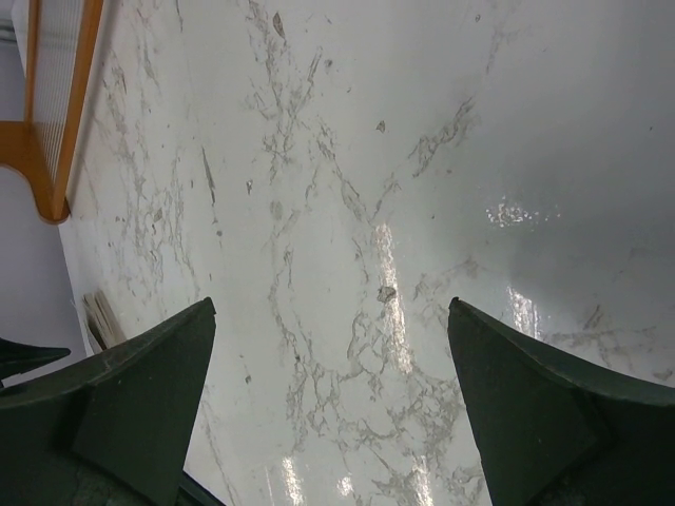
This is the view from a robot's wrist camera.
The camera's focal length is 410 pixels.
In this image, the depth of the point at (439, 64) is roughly 7 in.
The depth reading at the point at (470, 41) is 6 in.
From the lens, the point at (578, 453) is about 3 in away.
